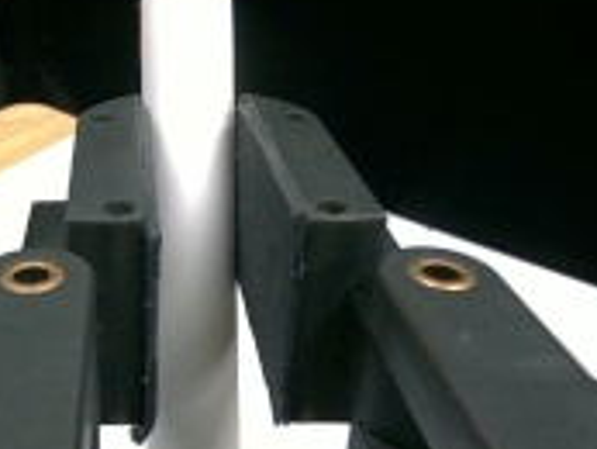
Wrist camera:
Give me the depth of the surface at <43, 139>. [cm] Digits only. 56.7
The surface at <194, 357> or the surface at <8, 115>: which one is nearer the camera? surface at <194, 357>
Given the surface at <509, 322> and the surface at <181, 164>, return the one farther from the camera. surface at <181, 164>
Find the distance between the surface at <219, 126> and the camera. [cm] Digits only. 9.7
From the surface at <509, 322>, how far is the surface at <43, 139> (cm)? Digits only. 54.7
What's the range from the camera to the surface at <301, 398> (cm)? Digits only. 8.6
